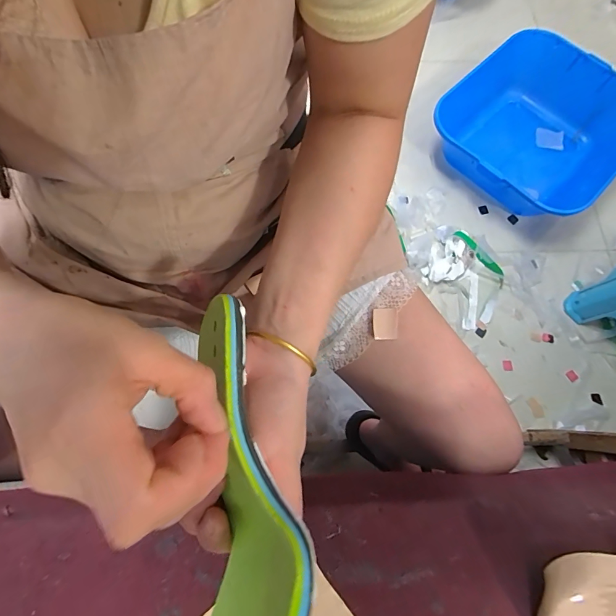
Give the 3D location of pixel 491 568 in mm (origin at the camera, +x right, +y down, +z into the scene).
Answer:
(128, 182, 248)

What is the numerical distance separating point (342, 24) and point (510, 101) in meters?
1.39

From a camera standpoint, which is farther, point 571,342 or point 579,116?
point 579,116

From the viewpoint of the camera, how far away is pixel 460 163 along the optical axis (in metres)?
1.09

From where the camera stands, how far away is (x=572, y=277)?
3.468ft

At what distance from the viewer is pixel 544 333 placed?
101.1 cm

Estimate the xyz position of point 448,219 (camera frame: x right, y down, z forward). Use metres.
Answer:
(0.436, -0.275, 1.100)

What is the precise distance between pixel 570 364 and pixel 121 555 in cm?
113.0

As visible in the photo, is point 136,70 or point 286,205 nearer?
point 136,70

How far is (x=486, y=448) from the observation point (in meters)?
0.32

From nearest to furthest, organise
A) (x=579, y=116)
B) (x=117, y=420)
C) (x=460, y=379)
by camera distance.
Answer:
(x=117, y=420), (x=460, y=379), (x=579, y=116)

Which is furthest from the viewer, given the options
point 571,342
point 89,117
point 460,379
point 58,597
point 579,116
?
point 579,116

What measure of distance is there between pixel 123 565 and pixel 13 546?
7.7 centimetres

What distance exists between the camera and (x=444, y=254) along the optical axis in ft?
3.54

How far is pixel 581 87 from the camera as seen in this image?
1.12m

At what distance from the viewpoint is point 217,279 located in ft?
1.21

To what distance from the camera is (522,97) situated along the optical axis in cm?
123.6

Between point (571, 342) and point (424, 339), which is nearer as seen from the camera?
point (424, 339)

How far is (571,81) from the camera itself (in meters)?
1.14

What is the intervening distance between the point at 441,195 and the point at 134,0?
112.4 cm

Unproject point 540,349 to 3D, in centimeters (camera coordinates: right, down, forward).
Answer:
(66.2, 11.7, 100.9)

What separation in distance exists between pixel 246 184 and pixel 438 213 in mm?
949

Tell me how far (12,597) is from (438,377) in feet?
1.16
